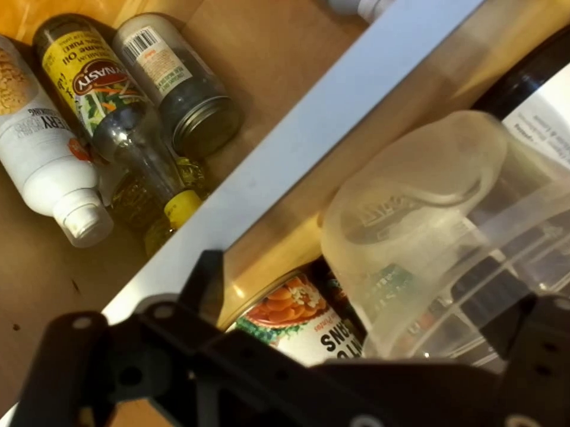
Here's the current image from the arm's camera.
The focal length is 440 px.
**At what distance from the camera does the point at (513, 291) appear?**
13.1 cm or so.

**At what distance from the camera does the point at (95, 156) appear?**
36.2 cm or so.

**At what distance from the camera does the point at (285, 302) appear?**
27.6 cm or so.

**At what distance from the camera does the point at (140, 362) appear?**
10.9 cm or so.

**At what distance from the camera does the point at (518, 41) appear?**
18.7 cm or so.

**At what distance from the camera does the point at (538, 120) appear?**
21.4 cm or so.

